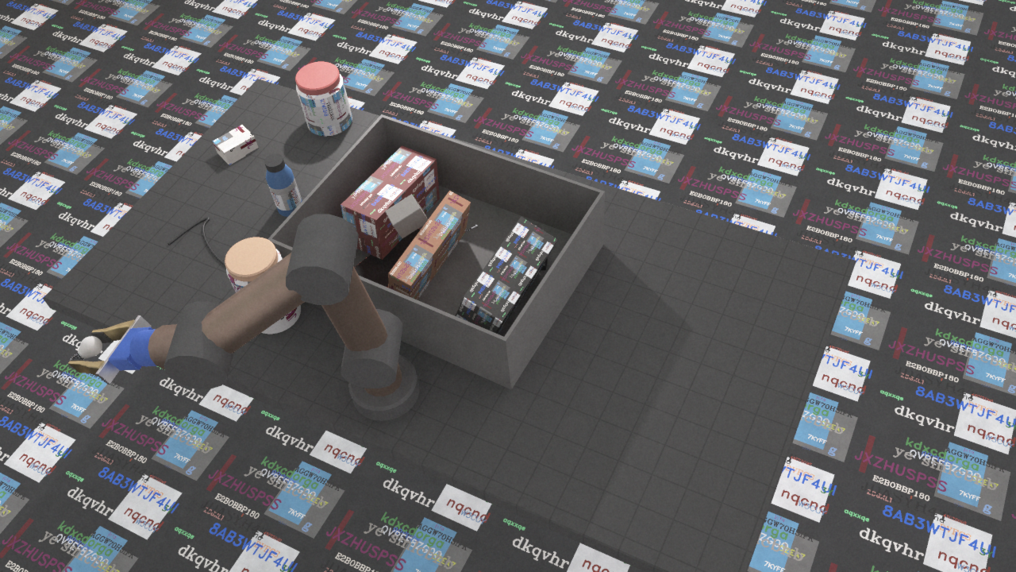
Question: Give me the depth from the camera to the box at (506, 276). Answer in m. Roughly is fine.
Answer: 1.3

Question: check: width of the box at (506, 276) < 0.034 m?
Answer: Nope

